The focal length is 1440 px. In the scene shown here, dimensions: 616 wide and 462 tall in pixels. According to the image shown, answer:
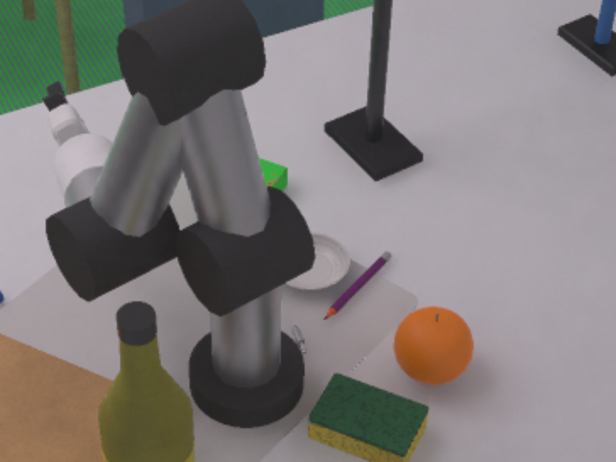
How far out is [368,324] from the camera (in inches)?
57.68

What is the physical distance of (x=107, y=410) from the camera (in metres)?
1.120

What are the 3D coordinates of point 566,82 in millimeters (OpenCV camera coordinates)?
(305, -176, 1750)

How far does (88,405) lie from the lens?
1.301 metres

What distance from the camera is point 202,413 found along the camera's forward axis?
4.518 ft

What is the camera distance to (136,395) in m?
1.096

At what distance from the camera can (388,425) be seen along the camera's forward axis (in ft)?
4.372

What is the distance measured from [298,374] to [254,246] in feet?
0.621

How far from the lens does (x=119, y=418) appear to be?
1109 mm

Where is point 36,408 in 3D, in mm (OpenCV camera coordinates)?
(-248, 162, 1297)

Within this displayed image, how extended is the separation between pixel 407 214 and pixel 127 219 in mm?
432

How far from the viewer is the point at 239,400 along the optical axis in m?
1.345

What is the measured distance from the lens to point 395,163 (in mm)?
1619

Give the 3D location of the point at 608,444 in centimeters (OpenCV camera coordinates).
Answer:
(28.0, 19.9, 136.4)
